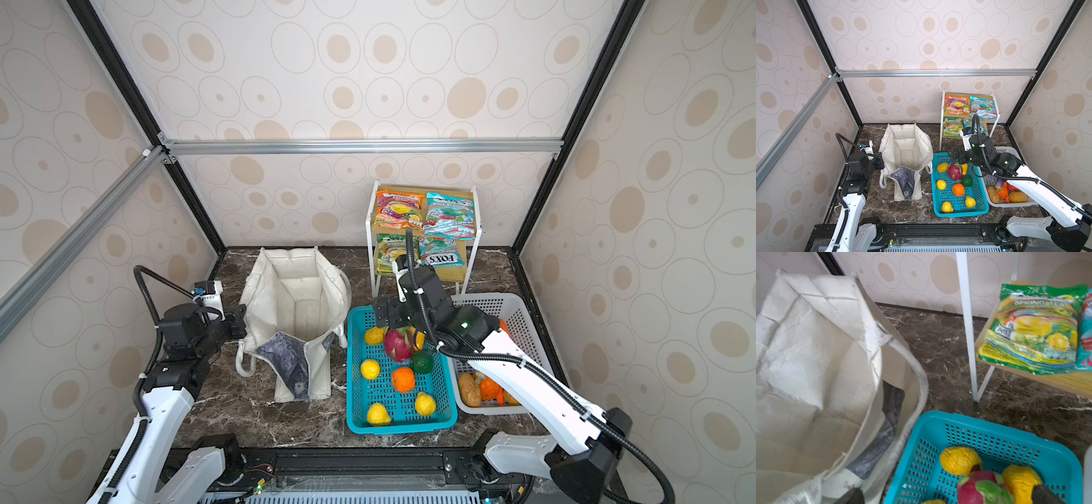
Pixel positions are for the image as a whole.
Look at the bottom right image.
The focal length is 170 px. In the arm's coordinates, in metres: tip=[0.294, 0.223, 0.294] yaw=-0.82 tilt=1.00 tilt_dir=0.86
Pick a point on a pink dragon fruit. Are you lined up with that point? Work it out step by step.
Pink dragon fruit: pixel (984, 503)
Going straight down, the gripper lands at: (967, 499)
Gap right in the picture ≈ 0.023 m
Gap up in the picture ≈ -0.004 m
Picture right, in the arm's axes = (cos(yaw), sin(yaw)) = (cos(-0.82), sin(-0.82)) = (0.682, -0.731)
Picture up, in the arm's axes = (-sin(yaw), cos(yaw)) = (0.731, 0.682)
Move = gap right · picture right + gap up · picture up = 0.023 · (0.682, -0.731) + (-0.004) · (0.731, 0.682) = (0.013, -0.020) m
New position = tip + move = (0.294, 0.223) + (0.013, -0.020) = (0.307, 0.203) m
Distance to move = √(0.013² + (-0.020)²) = 0.024 m
Lined up (within 0.02 m)? 0.024 ≥ 0.02, so no
